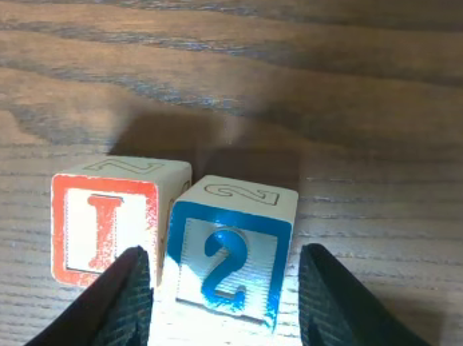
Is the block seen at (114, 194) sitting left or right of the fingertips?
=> Left
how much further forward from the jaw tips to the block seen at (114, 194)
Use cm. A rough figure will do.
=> 2 centimeters
